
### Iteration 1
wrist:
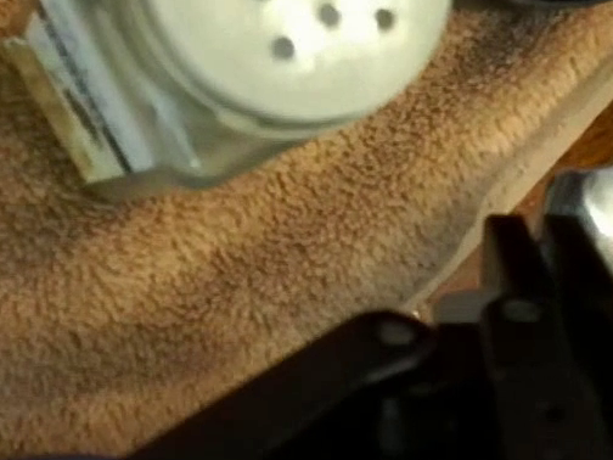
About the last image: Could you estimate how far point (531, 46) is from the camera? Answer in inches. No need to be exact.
9

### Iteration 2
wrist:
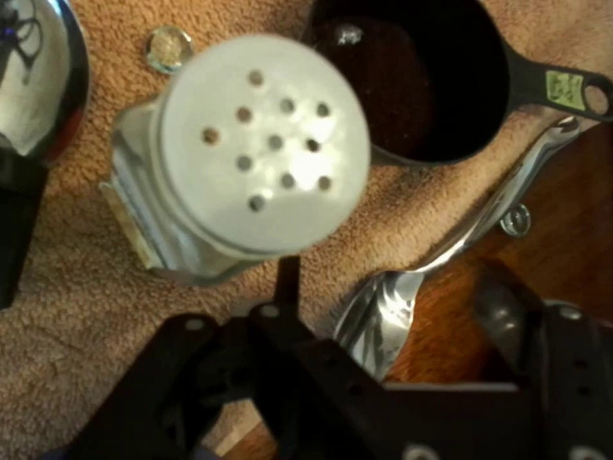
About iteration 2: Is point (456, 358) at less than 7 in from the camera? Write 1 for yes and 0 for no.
0
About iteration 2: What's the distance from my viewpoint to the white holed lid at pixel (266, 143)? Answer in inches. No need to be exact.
3
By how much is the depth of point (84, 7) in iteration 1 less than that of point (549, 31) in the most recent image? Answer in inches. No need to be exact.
6
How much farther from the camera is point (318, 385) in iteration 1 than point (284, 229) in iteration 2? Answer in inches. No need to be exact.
1
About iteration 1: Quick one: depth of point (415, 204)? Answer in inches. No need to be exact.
9
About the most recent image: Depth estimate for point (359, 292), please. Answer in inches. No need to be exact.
8
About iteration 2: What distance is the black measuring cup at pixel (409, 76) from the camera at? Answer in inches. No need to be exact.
9
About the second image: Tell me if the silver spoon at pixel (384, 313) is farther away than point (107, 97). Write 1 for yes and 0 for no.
1
